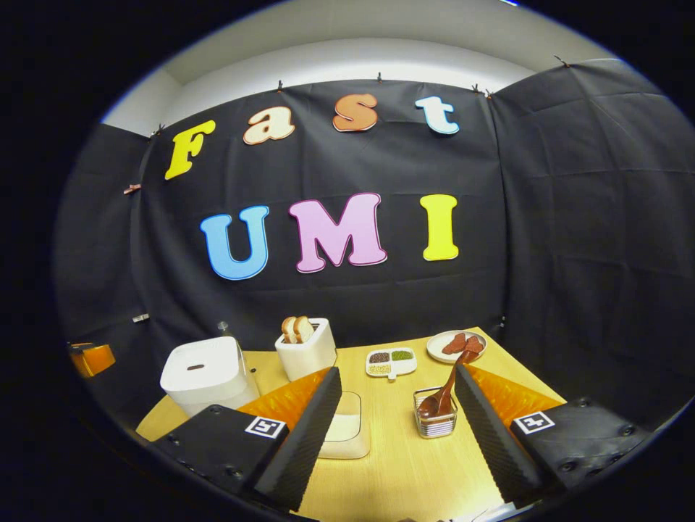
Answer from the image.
**quick q: the plate @ 437,346 farther from cam than the chopstick holder @ 436,424?**
Yes.

**Pixel 543,344 further away than pixel 396,433?**
Yes.

**how far away is pixel 496,296 from the camera in this shot
(in cm)**
Approx. 93.8 cm.

**What depth does the camera see pixel 446,227 at? (in cm)**
Approx. 91.5 cm.

**I'd like the distance from the camera to pixel 426,296. (in cm)**
Approx. 92.7 cm.

